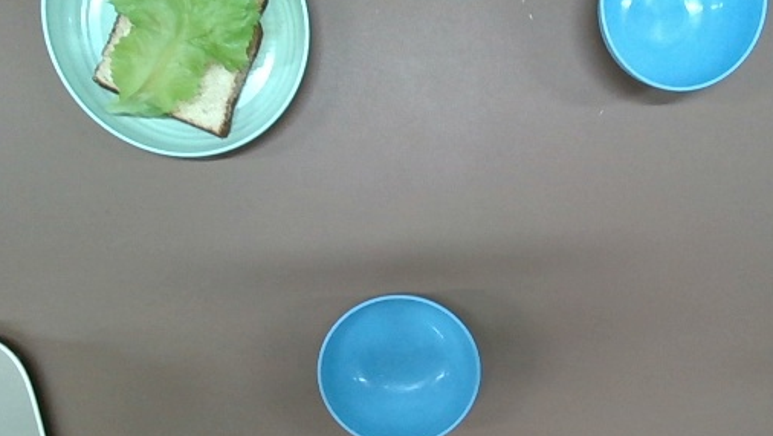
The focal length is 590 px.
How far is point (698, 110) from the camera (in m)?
0.527
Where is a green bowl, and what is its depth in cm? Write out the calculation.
Pixel: (78, 13)
Opposite edges: (43, 24), (307, 24)
Size in pixels = 307 − 43 = 264 px
Physical size ≈ 20.0 cm
Distance from the camera = focal length × physical size / size in pixels = 590 × 20.0 / 264 = 44.7 cm
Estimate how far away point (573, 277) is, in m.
0.547
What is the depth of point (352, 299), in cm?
53.5
